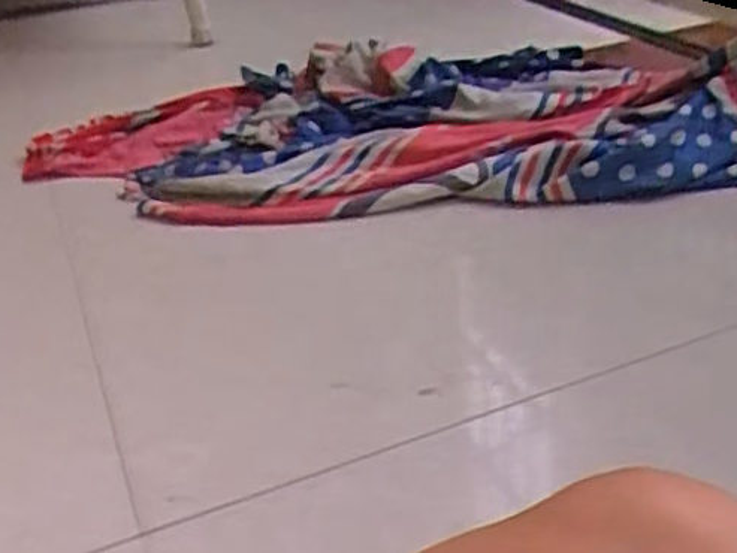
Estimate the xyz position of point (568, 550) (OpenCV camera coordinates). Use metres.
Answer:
(0.056, 0.077, 0.254)

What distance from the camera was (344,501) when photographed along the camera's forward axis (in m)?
0.666

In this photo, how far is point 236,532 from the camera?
0.650m

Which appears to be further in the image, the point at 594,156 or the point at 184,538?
the point at 594,156

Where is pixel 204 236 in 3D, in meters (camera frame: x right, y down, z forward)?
(-0.187, -0.045, 1.042)

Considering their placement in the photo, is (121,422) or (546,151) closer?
(121,422)

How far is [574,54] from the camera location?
55.75 inches

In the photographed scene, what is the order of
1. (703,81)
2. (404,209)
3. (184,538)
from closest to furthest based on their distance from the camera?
(184,538) → (404,209) → (703,81)

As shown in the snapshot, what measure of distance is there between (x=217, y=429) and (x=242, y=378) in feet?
0.169

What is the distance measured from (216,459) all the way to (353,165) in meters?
0.472

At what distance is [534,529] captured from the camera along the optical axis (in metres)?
0.270

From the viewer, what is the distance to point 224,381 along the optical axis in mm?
791

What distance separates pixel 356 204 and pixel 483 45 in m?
0.439

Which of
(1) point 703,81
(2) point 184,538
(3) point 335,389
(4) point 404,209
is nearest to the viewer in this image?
(2) point 184,538

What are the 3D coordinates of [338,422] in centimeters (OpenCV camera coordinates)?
(-2.4, 11.8, 74.1)

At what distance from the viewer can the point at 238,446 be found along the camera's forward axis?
737 millimetres

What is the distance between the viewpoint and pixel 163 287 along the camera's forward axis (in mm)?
931

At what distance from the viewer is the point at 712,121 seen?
110.9 centimetres

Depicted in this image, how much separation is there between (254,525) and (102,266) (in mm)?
479

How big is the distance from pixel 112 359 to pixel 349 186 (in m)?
0.361

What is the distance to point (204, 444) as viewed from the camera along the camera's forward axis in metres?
0.747

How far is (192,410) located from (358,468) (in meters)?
0.172

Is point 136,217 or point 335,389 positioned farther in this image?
point 136,217
